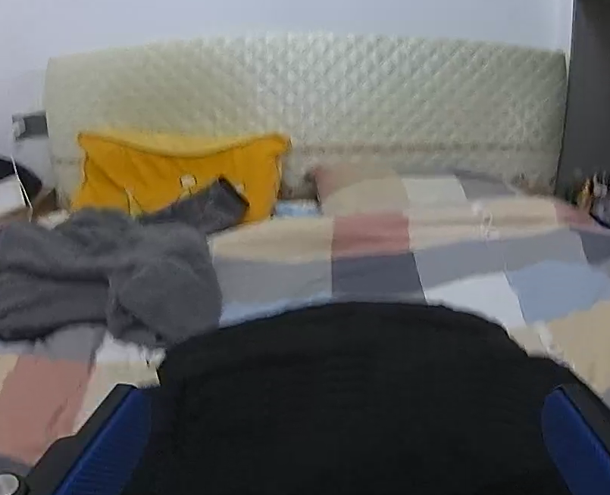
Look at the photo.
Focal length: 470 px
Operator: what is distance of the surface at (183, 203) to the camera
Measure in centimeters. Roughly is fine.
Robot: It's 121cm away.
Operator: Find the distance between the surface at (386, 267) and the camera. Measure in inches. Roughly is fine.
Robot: About 39in.
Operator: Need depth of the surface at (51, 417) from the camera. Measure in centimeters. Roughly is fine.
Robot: It's roughly 59cm from the lens.
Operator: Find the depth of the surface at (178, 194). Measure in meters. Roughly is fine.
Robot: The depth is 1.29m.
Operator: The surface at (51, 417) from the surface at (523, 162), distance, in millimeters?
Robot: Roughly 1567mm.
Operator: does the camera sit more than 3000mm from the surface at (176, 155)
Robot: no
